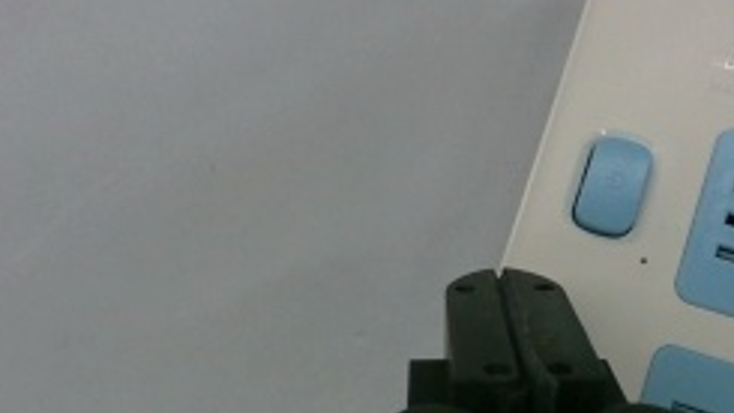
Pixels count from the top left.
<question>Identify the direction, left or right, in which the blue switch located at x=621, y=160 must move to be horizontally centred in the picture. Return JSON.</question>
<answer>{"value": "left"}</answer>
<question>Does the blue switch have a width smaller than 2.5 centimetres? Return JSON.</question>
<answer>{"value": true}</answer>
